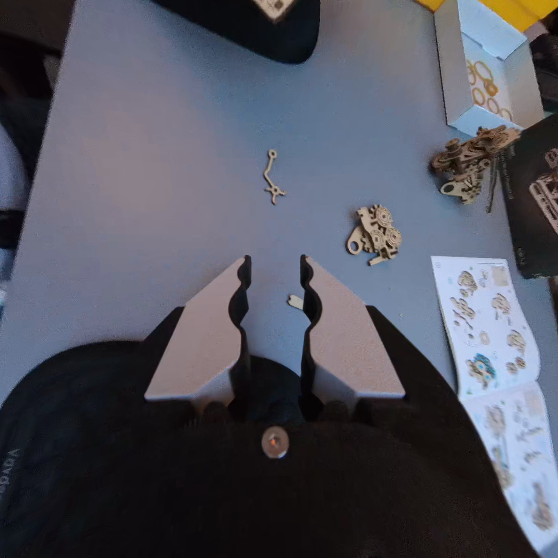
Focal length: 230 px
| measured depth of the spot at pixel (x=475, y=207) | 12 inches |
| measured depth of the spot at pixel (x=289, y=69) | 9 inches |
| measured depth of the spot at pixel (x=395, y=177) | 10 inches |
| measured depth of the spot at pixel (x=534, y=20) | 14 inches |
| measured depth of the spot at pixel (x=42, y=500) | 4 inches |
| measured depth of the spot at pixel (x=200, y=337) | 3 inches |
